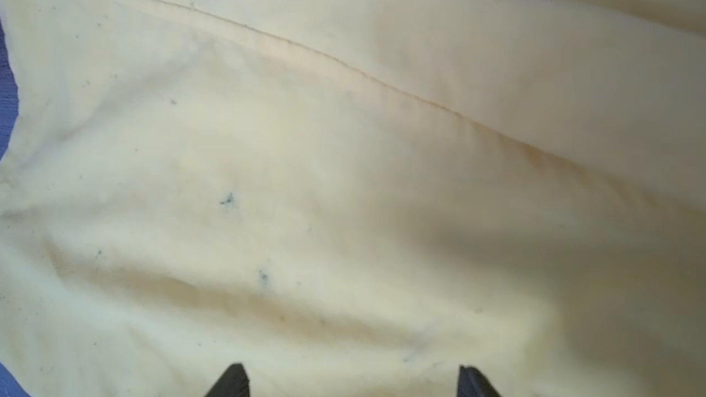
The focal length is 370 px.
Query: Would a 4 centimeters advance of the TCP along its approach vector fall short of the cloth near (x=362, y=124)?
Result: Yes
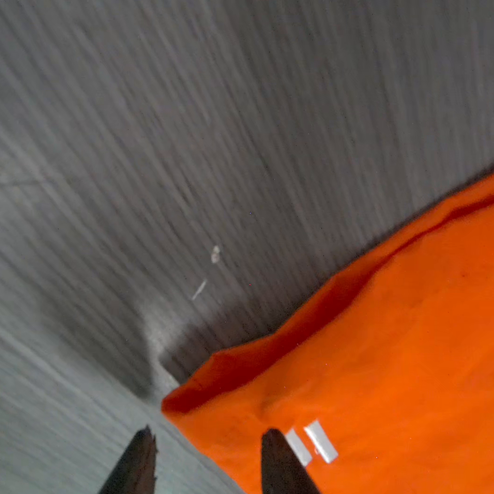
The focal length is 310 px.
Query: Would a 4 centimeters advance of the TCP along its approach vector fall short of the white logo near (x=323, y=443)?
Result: No
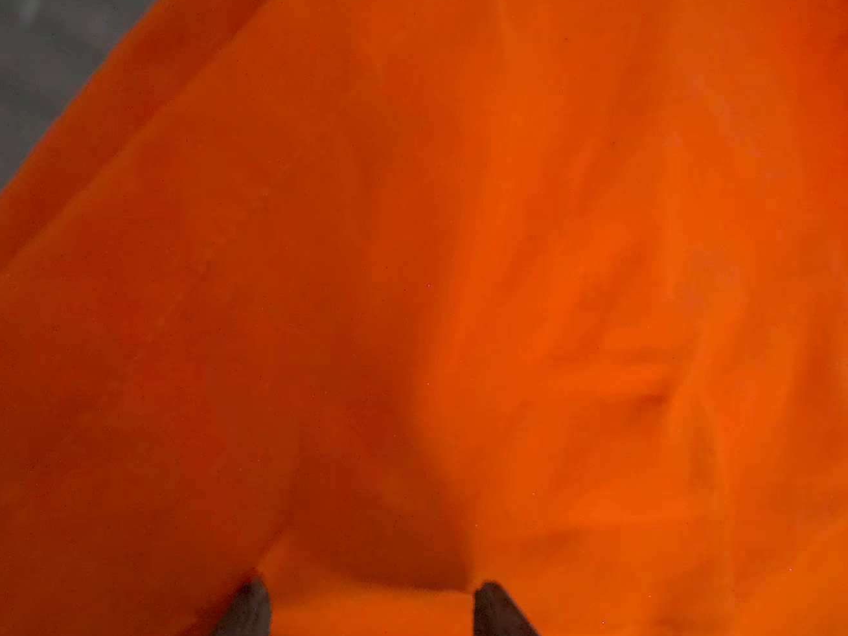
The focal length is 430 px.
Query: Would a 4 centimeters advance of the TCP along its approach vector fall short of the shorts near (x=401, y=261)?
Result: No
